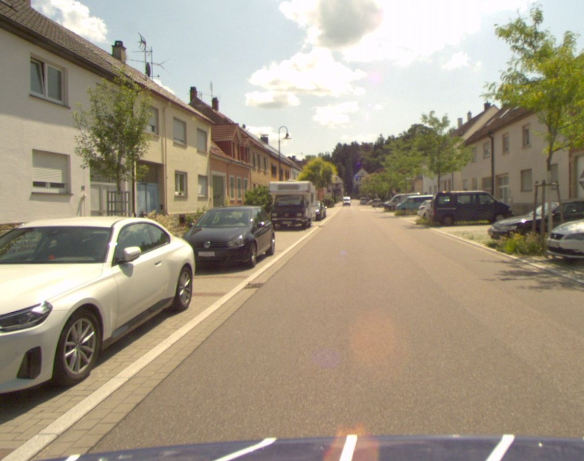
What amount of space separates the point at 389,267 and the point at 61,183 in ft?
37.8

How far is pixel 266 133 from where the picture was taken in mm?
69066

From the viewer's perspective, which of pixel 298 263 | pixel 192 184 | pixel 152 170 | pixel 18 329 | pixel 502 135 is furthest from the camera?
pixel 502 135

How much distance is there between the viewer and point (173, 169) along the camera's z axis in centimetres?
2494

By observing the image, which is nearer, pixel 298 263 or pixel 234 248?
pixel 234 248

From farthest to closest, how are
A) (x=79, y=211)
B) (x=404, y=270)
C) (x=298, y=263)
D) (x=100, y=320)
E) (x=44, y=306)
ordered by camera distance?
1. (x=79, y=211)
2. (x=298, y=263)
3. (x=404, y=270)
4. (x=100, y=320)
5. (x=44, y=306)

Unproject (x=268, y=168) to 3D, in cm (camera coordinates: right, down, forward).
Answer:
(-201, -659, 4930)

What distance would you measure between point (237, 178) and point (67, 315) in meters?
33.2

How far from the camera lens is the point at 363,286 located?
8878mm

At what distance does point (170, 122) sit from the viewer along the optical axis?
24.7 metres

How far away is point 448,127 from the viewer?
28.4 metres

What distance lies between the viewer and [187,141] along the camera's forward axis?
27023 millimetres

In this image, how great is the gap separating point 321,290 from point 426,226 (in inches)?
720

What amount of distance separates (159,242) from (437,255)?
860 cm

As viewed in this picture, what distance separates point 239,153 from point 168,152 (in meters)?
13.5

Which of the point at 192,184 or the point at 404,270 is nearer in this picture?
the point at 404,270

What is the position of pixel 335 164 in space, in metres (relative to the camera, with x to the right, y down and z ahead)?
(5.05, -7.08, 48.82)

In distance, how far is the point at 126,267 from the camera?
530cm

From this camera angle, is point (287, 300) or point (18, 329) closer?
point (18, 329)

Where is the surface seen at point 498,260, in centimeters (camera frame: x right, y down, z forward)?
(556, 81, 1173)

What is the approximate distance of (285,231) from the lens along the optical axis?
25510mm

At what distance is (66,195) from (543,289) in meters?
15.0

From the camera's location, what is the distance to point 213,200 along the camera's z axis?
31475 mm
